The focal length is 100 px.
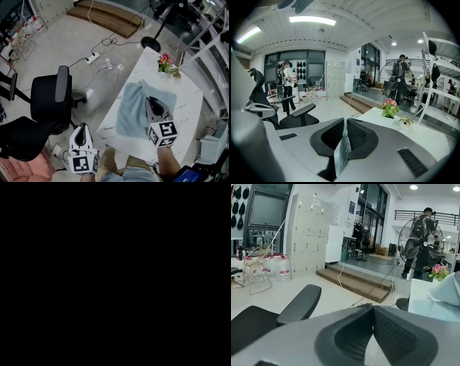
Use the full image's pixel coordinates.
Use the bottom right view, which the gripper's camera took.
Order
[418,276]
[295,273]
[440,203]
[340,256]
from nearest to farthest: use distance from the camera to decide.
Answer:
[418,276] → [295,273] → [340,256] → [440,203]

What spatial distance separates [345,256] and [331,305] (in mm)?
1876

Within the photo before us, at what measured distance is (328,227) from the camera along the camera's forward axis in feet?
8.12

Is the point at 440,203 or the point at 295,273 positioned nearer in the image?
the point at 295,273

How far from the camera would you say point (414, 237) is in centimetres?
111.9

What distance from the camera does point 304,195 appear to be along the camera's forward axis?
5.702 ft

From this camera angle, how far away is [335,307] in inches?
58.91

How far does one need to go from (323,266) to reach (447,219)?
7496mm

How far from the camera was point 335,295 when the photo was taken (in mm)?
1807

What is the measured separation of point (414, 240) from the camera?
1.12 meters

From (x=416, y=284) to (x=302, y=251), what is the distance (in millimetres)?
2284

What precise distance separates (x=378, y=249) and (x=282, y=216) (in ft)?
16.17

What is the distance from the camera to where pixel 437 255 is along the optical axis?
1.04 m

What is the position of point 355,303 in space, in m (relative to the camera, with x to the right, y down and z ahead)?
(0.143, 0.449, 1.612)

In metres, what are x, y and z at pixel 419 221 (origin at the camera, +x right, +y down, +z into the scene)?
(0.991, -0.735, 1.005)

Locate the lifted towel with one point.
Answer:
(456, 299)

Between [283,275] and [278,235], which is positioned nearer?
[283,275]

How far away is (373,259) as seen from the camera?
12.430 feet
